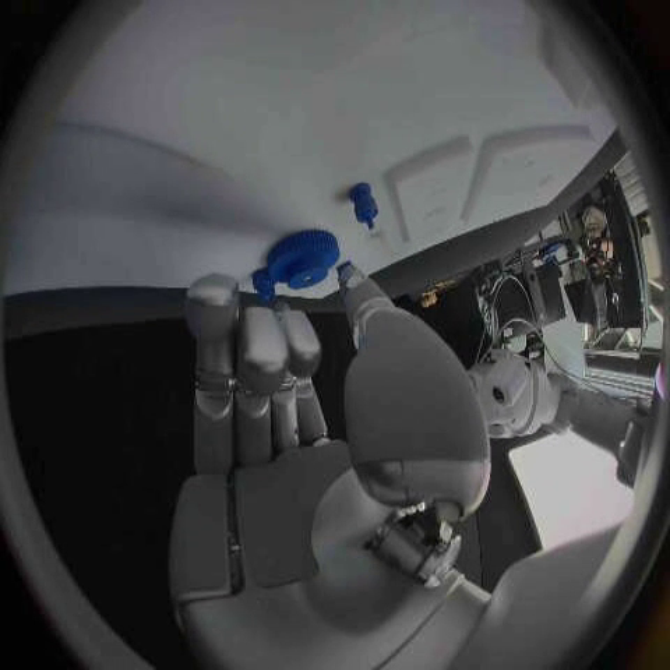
**The gear at (x=300, y=257) is how far from the camera?**
13.4 cm

**Does pixel (x=254, y=190) or pixel (x=483, y=233) sit farther from the camera?**
Pixel (x=483, y=233)

**What's nearer the camera in this picture, pixel (x=239, y=240) or pixel (x=328, y=169)?**
Pixel (x=328, y=169)

**Where along the depth axis is pixel (x=464, y=246), counting from the camera?**
25.8 cm

**Please tell me the depth of pixel (x=444, y=243) as seen from the camera.**
22.8 cm

**What's the camera depth reading for pixel (x=229, y=218)?**
8.5 cm

**Please determine how far apart pixel (x=328, y=169) and the gear at (x=300, y=257) are.**
6.3 cm

**Can you measure pixel (x=444, y=243) to pixel (x=239, y=240)?**
25.9 cm

